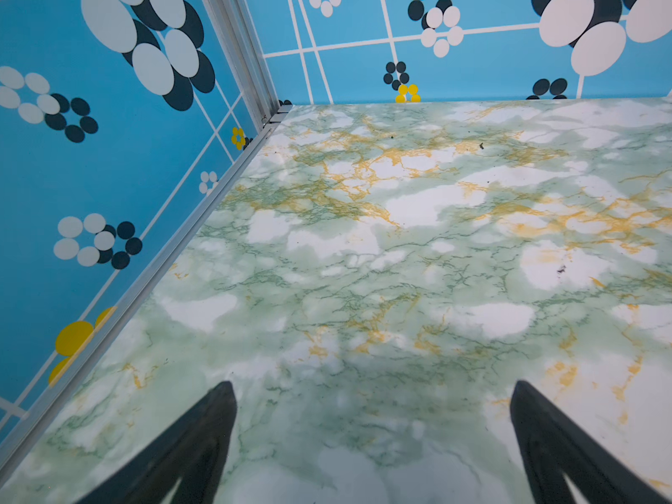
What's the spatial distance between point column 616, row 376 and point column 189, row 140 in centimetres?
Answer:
It comes to 46.0 centimeters.
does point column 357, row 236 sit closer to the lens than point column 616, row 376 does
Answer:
No
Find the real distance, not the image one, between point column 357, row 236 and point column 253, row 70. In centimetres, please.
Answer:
Straight line: 33.2 centimeters.
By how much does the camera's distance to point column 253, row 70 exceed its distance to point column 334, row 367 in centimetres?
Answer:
Approximately 23.9 centimeters.
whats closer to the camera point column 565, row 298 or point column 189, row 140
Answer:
The nearer one is point column 565, row 298.
